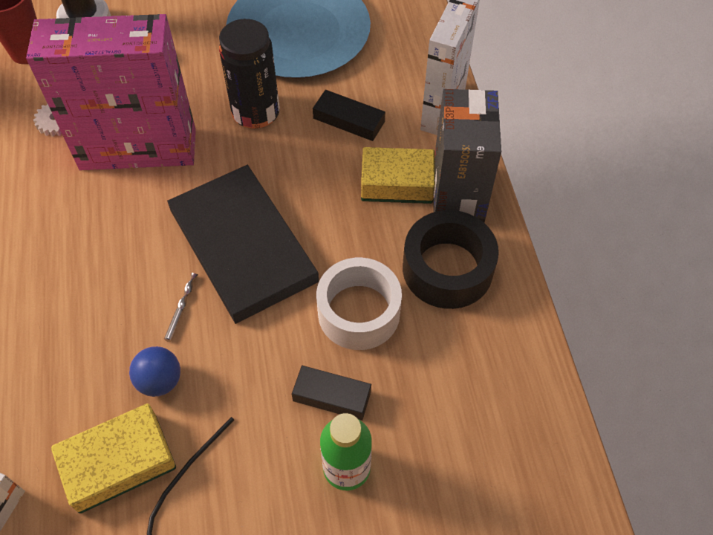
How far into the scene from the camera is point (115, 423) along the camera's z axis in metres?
0.89

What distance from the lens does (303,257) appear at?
1013 mm

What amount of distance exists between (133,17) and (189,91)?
8.85 inches

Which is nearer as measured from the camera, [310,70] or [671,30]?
[310,70]

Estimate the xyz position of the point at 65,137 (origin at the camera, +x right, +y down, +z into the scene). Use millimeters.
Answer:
(-375, -167, 1054)

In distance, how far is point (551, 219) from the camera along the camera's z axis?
1.99 m

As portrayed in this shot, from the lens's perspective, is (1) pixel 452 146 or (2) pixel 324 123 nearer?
(1) pixel 452 146

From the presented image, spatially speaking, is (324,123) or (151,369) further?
(324,123)

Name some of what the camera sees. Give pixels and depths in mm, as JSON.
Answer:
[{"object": "plate", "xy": [309, 32], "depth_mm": 1242}]

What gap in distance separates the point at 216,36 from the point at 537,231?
3.304 ft

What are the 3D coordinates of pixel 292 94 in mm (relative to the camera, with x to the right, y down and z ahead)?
(-92, -250, 1183)

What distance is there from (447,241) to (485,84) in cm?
127.1

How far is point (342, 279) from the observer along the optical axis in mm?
995

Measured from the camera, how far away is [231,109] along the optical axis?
113.8 cm

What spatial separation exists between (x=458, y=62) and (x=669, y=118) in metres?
1.30

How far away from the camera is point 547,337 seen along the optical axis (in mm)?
984

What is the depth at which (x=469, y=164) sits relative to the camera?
3.156 ft

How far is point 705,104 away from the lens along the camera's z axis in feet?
7.13
